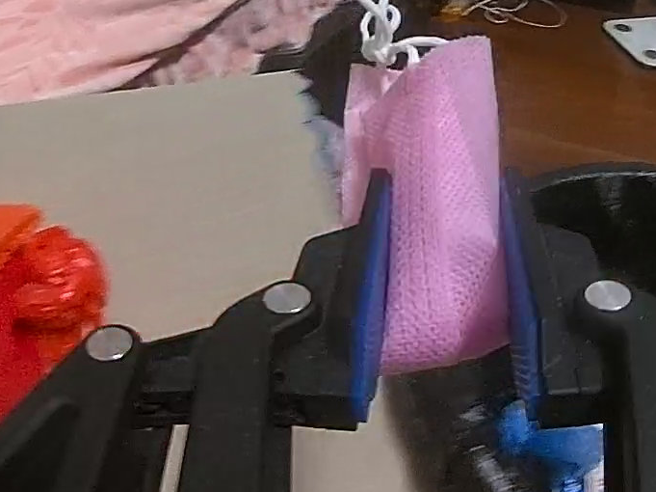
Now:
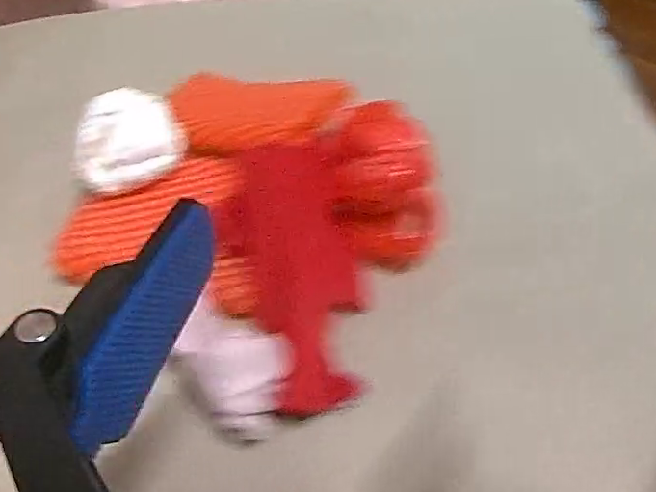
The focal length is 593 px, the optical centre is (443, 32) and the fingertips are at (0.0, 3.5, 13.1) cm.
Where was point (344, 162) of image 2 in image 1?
[20, 286]
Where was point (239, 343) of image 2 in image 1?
out of view
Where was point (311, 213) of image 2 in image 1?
[1, 329]
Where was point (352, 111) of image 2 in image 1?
[33, 237]
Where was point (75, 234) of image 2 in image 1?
out of view
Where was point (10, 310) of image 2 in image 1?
out of view
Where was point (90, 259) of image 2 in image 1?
out of view
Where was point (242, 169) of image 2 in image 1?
out of view
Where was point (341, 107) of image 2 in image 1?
[29, 232]
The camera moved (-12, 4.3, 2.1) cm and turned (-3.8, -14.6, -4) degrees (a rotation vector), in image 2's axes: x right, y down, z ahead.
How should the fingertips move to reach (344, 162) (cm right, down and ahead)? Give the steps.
Match in image 1: (20, 286)
Lens distortion: too large to triangulate
Depth ≈ 27.5 cm
Right of the camera ≈ -4.7 cm
Down from the camera ≈ 6.2 cm
Offset = (right, down, depth) − fingertips = (-4.7, 6.2, 27.5) − (0.0, 3.5, 13.1) = (-4.7, 2.7, 14.4) cm
If I closed now, would that point be between the fingertips? no
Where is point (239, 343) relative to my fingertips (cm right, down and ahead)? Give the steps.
Match in image 1: out of view, so can't triangulate
Depth ≈ 19.0 cm
Right of the camera ≈ -7.6 cm
Down from the camera ≈ 11.6 cm
Offset = (right, down, depth) − fingertips = (-7.6, 11.6, 19.0) − (0.0, 3.5, 13.1) = (-7.6, 8.1, 5.9) cm
If I closed now, would that point be between the fingertips? no
